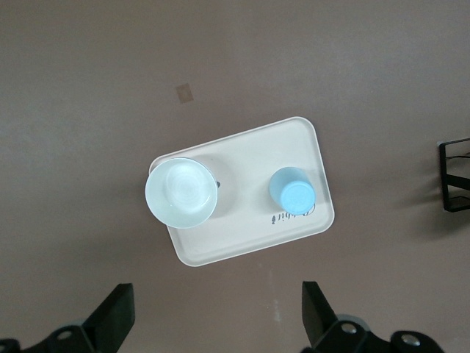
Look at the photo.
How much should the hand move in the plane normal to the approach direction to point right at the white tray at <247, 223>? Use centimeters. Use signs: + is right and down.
2.8, 5.4

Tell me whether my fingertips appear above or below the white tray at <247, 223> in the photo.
below

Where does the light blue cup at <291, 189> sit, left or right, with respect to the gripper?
right

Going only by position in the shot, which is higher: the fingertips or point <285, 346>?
the fingertips

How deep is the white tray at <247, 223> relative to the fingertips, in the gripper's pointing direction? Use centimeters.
37.1

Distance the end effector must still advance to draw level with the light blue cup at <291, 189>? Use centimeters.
27.5

